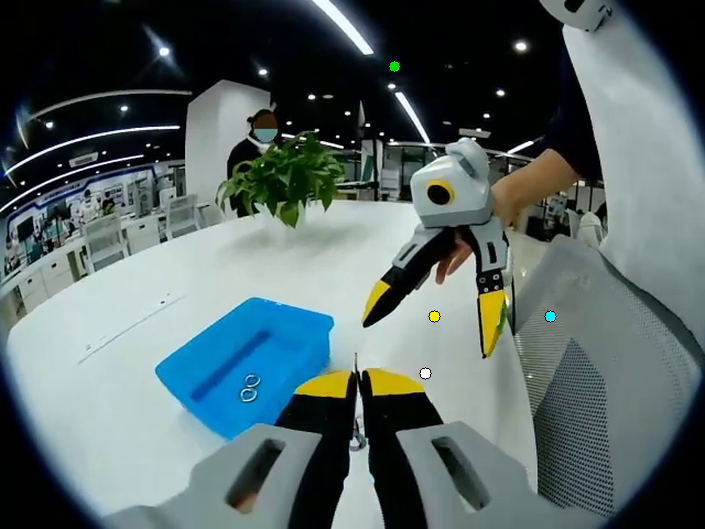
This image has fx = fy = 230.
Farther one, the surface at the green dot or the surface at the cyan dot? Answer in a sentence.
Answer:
For the surface at the green dot versus the surface at the cyan dot, the deeper object is the surface at the green dot.
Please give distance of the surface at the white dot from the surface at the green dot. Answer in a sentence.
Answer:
Measured point to point, the surface at the white dot and the surface at the green dot are 390.6 centimeters apart.
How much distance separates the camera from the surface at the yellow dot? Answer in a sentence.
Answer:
The estimated depth of the surface at the yellow dot from the camera is 33.7 centimeters.
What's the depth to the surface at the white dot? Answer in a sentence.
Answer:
The camera is separated from the surface at the white dot by 23.1 centimeters.
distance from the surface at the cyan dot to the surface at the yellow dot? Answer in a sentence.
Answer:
The distance from the surface at the cyan dot to the surface at the yellow dot is 18.8 centimeters.
